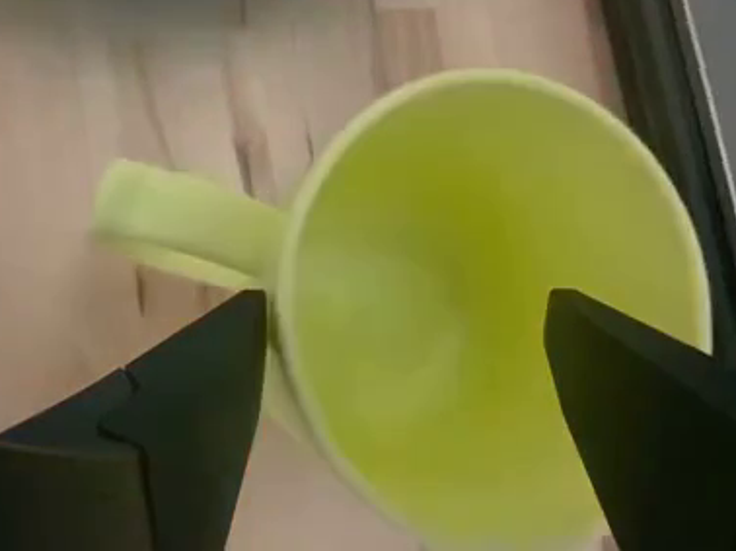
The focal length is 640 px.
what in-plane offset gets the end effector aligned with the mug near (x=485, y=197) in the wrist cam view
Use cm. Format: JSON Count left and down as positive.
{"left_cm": -2.3, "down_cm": -0.3}
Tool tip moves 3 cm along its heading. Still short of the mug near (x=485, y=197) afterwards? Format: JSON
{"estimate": true}
